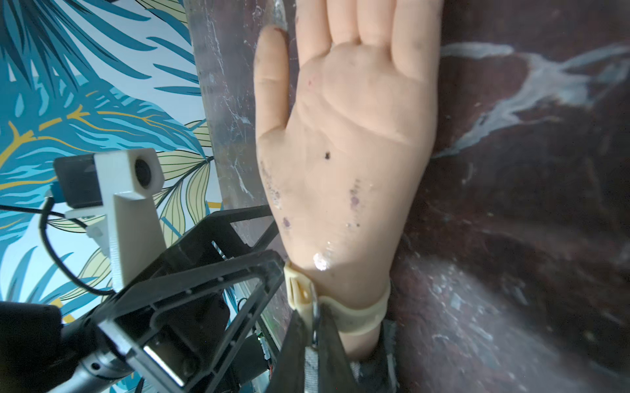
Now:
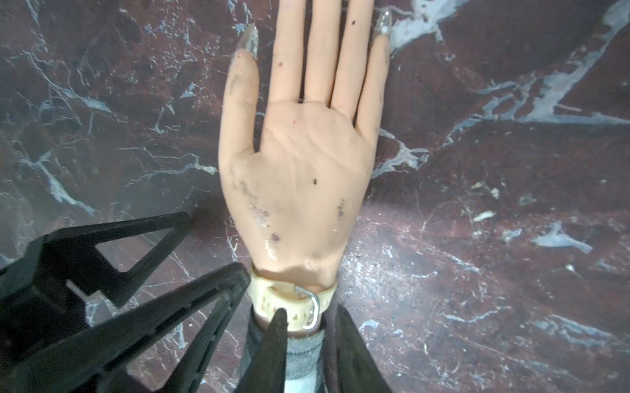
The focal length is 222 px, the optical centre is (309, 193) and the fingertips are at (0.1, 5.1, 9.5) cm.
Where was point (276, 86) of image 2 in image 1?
[299, 47]
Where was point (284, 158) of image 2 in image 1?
[297, 130]
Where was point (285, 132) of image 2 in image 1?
[301, 99]
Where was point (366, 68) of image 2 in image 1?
out of view
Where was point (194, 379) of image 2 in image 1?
[229, 344]
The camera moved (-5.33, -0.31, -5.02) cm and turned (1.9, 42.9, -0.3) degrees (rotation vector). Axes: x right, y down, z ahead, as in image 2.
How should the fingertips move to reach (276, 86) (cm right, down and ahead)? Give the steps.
Same point in image 1: (299, 47)
Lens distortion: small
With the camera's turn undone = (299, 47) rotated by (-1.9, -42.9, 0.3) degrees = (88, -1)
Shift in x = 88 − 276 = -188 px
Pixels from centre = 88 − 309 = -221 px
Depth = (focal length × move right − pixels from centre × move ahead) / shift = (222 × (-5.33) − (-221) × (-5.02)) / (-188) = (-1183.26 − 1109.42) / (-188) = -2292.68 / (-188) = 12.2 cm
Right of the camera ≈ -1.9 cm
Down from the camera ≈ -5.5 cm
Offset = (right, down, depth) − fingertips = (-1.9, -5.5, 12.2) − (0.1, 5.1, 9.5) = (-2.0, -10.6, 2.7) cm
Would the fingertips close on that exact spot? no
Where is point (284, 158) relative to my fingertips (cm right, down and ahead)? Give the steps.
Same point in image 1: (297, 130)
Lens distortion: small
With the camera's turn undone = (297, 130) rotated by (-1.9, -42.9, 0.3) degrees = (81, 112)
Shift in x = 81 − 284 = -203 px
Pixels from centre = 81 − 309 = -228 px
Depth = (focal length × move right − pixels from centre × move ahead) / shift = (222 × (-5.33) − (-228) × (-5.02)) / (-203) = (-1183.26 − 1144.56) / (-203) = -2327.82 / (-203) = 11.5 cm
Right of the camera = (x − centre x) × depth / focal length = (284 − 309) × 11.5 / 222 = -1.3 cm
Down from the camera = (y − centre y) × depth / focal length = (158 − 193) × 11.5 / 222 = -1.8 cm
Offset = (right, down, depth) − fingertips = (-1.3, -1.8, 11.5) − (0.1, 5.1, 9.5) = (-1.4, -6.9, 2.0) cm
Would the fingertips close on that exact spot? no
